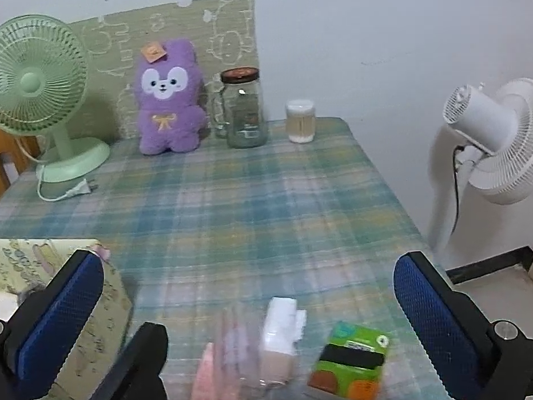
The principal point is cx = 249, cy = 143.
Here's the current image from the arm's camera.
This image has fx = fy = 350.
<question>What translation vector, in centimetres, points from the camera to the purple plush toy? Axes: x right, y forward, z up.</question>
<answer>(-14.2, 64.4, 10.0)</answer>
